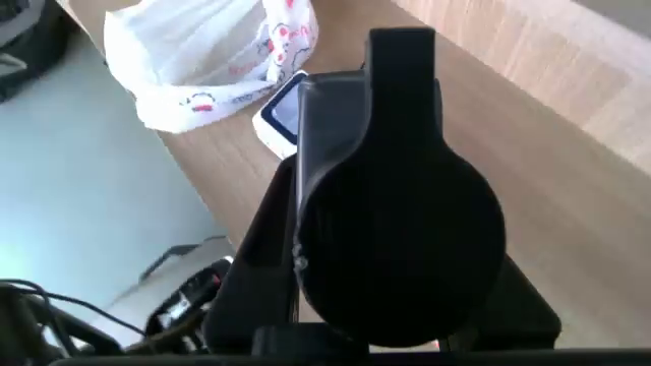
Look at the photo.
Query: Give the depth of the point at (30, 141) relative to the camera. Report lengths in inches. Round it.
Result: 58 in
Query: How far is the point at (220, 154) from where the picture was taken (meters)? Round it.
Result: 0.52 m
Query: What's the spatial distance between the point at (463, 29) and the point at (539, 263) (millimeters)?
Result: 354 mm
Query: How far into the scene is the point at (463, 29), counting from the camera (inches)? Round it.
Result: 20 in
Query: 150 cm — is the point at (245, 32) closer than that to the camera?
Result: yes
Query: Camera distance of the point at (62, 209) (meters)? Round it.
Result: 1.34 m
